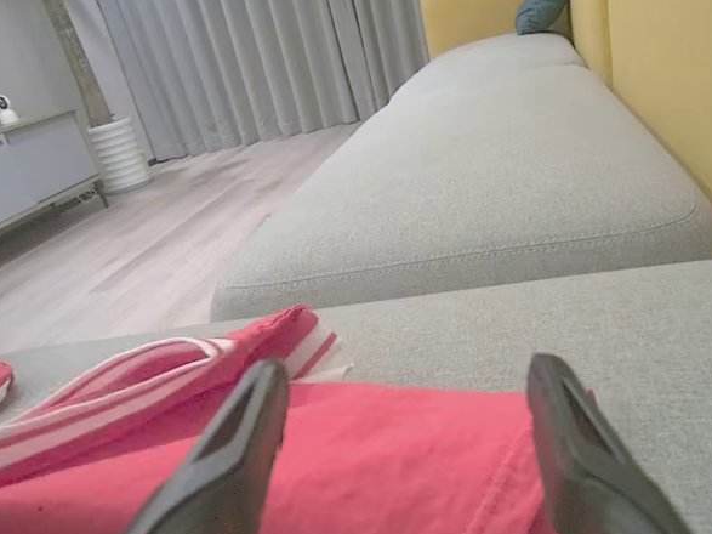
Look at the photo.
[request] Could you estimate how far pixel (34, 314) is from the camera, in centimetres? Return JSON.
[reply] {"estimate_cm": 189.0}
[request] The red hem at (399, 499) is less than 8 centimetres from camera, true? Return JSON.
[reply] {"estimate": false}
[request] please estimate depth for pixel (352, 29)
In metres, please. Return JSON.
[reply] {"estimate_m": 3.720}
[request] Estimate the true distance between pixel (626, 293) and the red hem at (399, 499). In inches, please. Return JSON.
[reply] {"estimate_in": 9.0}
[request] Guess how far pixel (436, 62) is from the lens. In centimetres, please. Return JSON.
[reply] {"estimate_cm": 223.5}
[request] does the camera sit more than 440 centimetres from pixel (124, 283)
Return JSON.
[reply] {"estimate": false}
